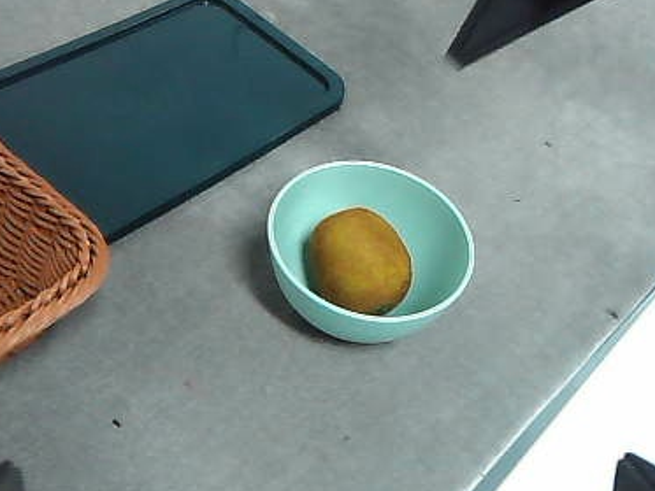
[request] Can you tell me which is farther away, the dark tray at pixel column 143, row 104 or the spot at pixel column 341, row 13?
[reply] The spot at pixel column 341, row 13 is the more distant one.
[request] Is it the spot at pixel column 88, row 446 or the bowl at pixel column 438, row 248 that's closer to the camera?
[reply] I'd say the spot at pixel column 88, row 446.
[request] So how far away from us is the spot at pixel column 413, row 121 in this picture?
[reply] It's about 61.3 cm away.
